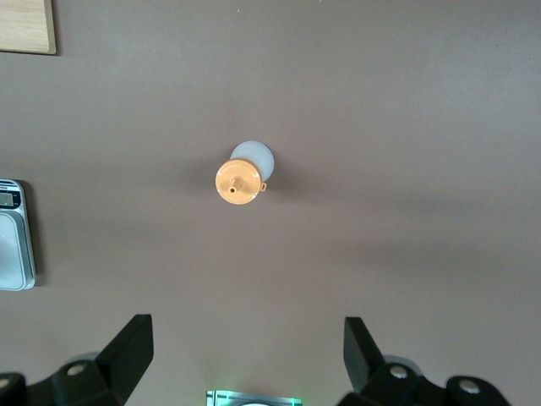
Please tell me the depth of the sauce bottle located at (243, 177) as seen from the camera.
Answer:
roughly 37.6 cm
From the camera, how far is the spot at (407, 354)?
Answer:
roughly 61.4 cm
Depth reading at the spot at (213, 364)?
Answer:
roughly 64.3 cm
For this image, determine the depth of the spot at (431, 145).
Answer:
roughly 50.8 cm
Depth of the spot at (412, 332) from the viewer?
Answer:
roughly 60.0 cm
